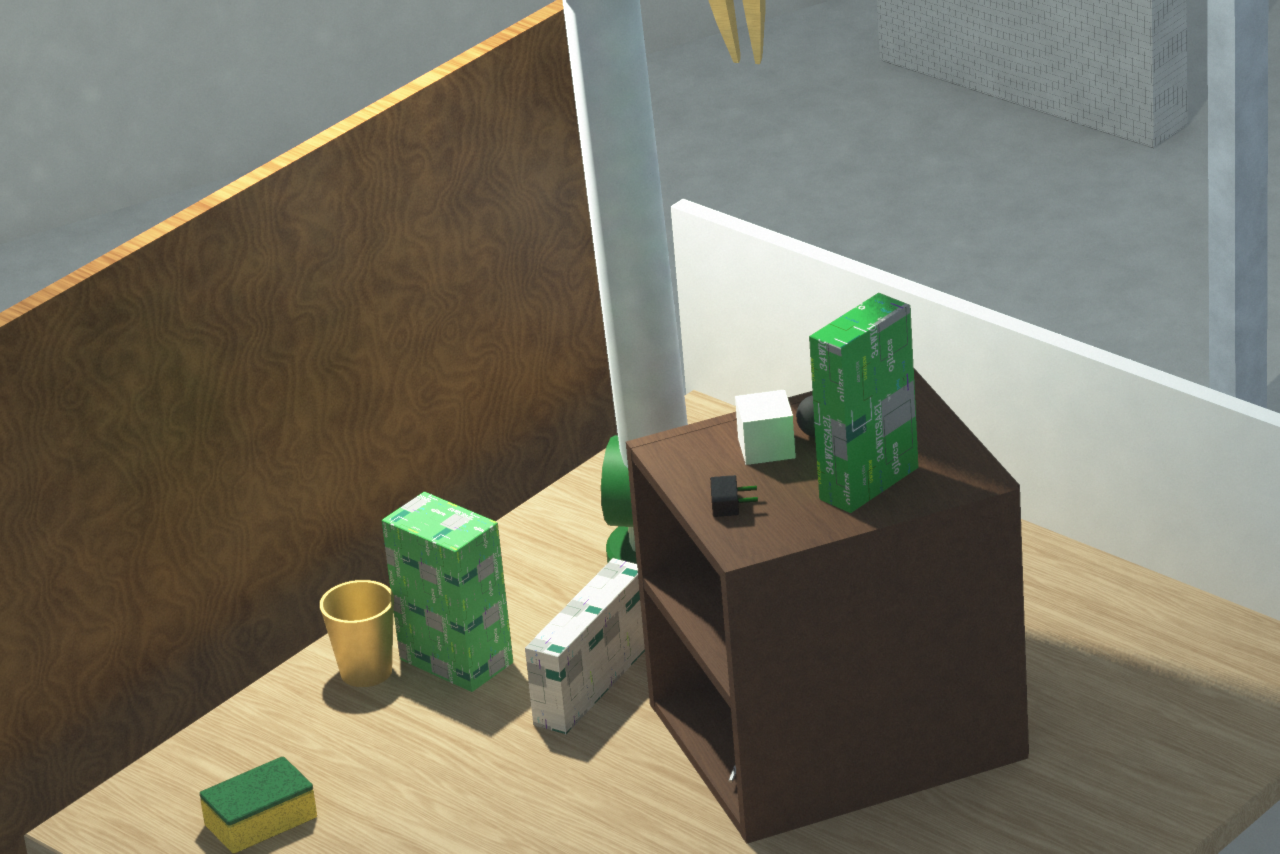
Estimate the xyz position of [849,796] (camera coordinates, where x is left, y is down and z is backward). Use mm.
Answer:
(-195, 345, -3926)

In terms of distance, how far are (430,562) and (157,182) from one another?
9.302ft

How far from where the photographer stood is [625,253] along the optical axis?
403.7 cm

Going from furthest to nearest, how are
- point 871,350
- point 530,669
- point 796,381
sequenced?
1. point 796,381
2. point 530,669
3. point 871,350

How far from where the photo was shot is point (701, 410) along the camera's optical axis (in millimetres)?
4559

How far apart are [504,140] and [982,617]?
800mm

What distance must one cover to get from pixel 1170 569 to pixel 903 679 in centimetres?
45.1

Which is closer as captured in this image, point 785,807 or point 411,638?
point 785,807

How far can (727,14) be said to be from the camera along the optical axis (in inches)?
176.65

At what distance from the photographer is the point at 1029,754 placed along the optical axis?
3991 mm

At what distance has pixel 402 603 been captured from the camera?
13.631 feet

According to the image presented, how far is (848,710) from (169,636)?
2.397 ft

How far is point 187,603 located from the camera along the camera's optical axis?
4.190 metres

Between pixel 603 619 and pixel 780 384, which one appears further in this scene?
pixel 780 384

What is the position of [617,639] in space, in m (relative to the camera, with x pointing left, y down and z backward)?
(0.022, 0.208, -4.125)

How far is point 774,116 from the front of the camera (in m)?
6.907

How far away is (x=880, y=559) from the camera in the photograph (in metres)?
3.804
